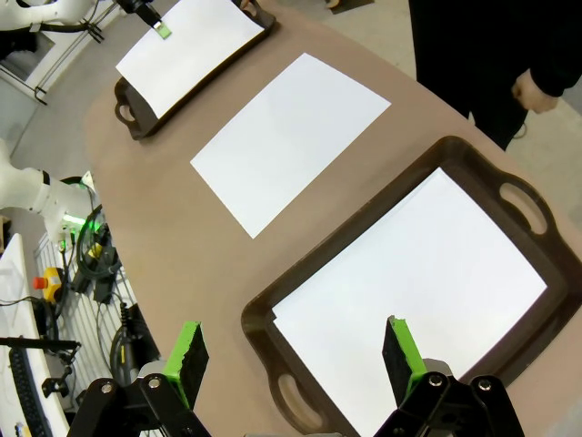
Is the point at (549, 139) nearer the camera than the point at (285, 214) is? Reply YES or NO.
NO
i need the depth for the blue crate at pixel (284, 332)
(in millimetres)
no blue crate visible
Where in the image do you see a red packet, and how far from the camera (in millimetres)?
not visible
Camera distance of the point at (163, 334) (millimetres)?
490
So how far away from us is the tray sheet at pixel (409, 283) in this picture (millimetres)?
387
